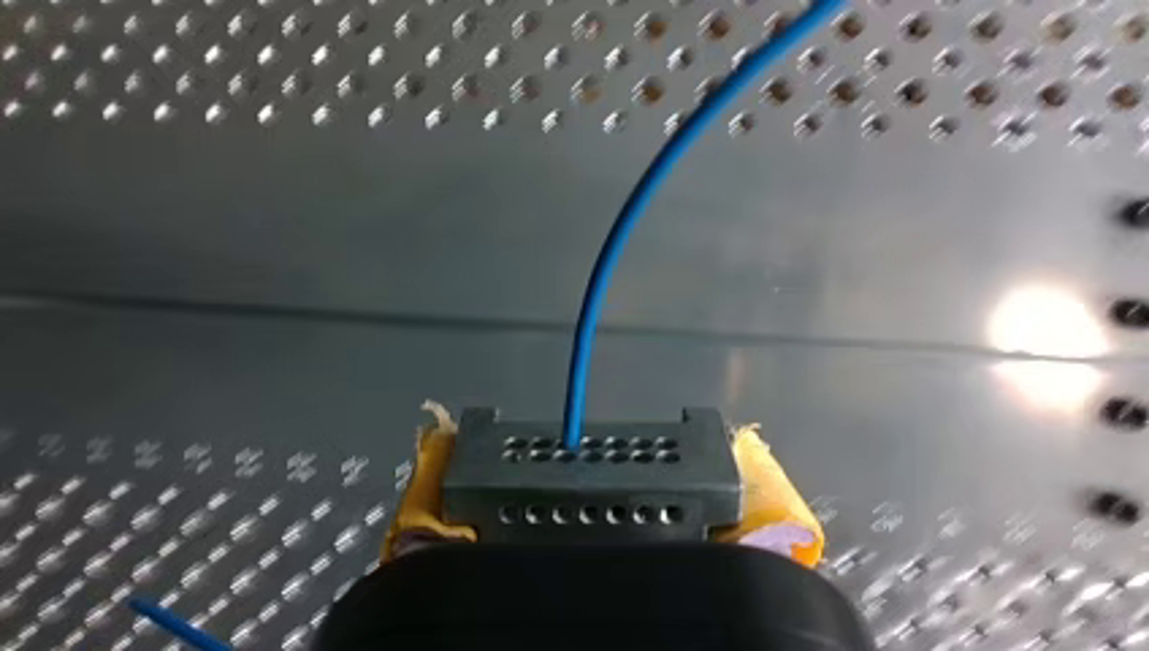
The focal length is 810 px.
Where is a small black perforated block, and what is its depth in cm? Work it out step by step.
Location: (643, 486)
Endpoints: (445, 476), (738, 476)
Size in the image = 738 - 445 = 293 px
True size: about 4.2 cm
Depth = focal length * true size / size in the image = 810 * 4.2 / 293 = 11.6 cm
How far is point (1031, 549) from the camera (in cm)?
25.5
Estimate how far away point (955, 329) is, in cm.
25.3
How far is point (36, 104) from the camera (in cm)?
29.5
